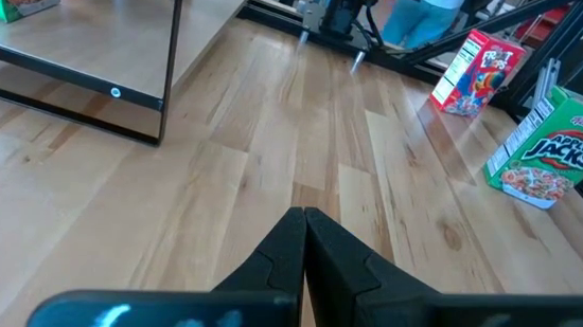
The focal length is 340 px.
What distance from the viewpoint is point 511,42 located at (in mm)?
521

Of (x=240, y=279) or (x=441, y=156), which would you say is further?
(x=441, y=156)

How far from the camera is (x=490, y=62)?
513mm

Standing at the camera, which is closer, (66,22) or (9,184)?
(9,184)

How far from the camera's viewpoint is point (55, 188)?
21.5 centimetres

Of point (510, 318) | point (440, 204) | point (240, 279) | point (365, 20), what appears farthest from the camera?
point (365, 20)

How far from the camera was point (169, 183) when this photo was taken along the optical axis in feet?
0.826

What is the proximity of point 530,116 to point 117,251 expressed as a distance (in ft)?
1.422

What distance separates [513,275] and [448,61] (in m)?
0.506

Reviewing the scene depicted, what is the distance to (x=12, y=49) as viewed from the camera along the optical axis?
237mm

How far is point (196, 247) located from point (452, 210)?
0.258m

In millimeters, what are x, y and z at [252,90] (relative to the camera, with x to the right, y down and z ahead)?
(-47, -87, 409)

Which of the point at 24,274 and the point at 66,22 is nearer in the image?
the point at 24,274

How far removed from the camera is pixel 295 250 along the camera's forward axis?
0.074m

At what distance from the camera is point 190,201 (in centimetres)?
24.6

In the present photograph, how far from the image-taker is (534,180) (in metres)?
0.397

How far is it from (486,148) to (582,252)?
17.8 cm

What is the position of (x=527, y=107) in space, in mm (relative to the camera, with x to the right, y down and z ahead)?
(436, -104, 652)

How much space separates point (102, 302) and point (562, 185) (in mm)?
480

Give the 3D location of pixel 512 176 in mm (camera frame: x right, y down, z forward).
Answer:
(253, 15, 404)

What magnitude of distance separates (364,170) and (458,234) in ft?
0.342

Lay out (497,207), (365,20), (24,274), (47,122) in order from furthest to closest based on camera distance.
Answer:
(365,20) > (497,207) > (47,122) > (24,274)

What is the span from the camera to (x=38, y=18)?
0.282m
